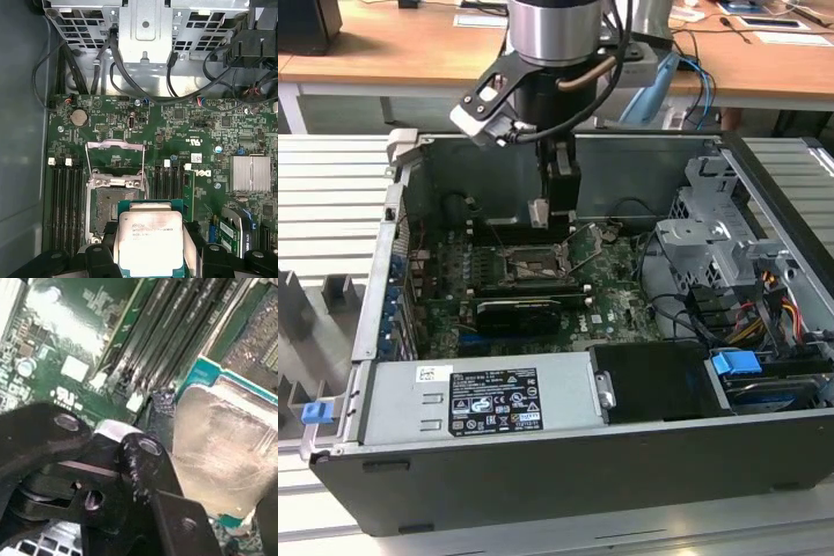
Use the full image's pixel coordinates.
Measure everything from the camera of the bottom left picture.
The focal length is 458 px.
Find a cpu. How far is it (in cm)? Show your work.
Location: (231, 448)
Edges: (174, 413), (277, 475)
Span in pixels = sqrt((277 - 174)**2 + (475 - 413)**2) = 120 px
True span ~ 4.0 cm
Depth = focal length * true span / span in pixels = 458 * 4.0 / 120 = 15.3 cm
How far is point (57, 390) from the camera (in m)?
0.27
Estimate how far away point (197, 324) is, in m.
0.25
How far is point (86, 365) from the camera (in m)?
0.26
